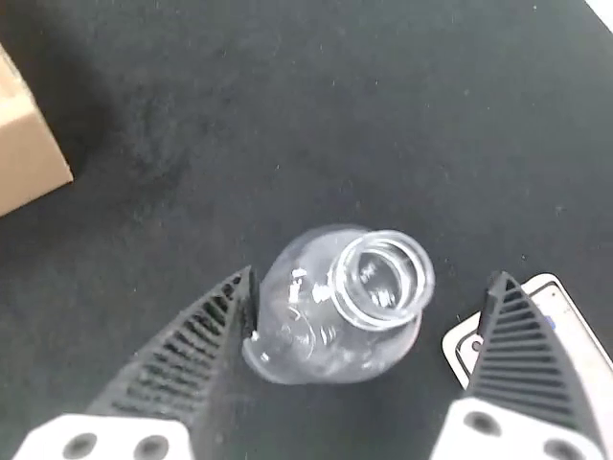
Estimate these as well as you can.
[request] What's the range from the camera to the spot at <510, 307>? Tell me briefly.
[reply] The spot at <510, 307> lies at roughly 4.4 in from the camera.
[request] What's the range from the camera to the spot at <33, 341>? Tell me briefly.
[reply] The spot at <33, 341> lies at roughly 6.7 in from the camera.
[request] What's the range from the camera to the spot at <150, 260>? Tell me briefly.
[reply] The spot at <150, 260> lies at roughly 7.5 in from the camera.
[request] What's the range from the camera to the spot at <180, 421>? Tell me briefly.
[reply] The spot at <180, 421> lies at roughly 3.2 in from the camera.
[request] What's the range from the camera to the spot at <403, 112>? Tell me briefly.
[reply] The spot at <403, 112> lies at roughly 9.8 in from the camera.
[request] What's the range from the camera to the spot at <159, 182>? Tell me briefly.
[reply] The spot at <159, 182> lies at roughly 8.0 in from the camera.
